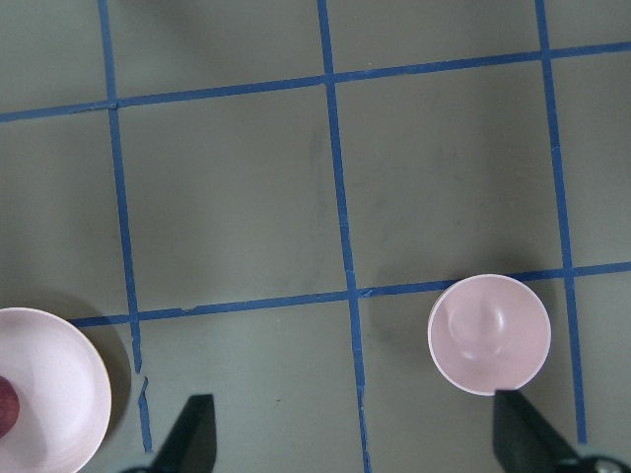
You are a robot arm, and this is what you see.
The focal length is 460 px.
> For alignment with the pale-pink plate at (x=489, y=322), what lateral step should the arm take in centimetres? Answer in a sentence.
Taken left-right from the claw, the pale-pink plate at (x=489, y=322) is located 17.1 centimetres right.
> Along the gripper's forward direction, how far do the fingertips have left to the pale-pink plate at (x=489, y=322) in centimetres? Answer in a sentence.
The fingertips would come level with the pale-pink plate at (x=489, y=322) after a forward move of 33.1 centimetres.
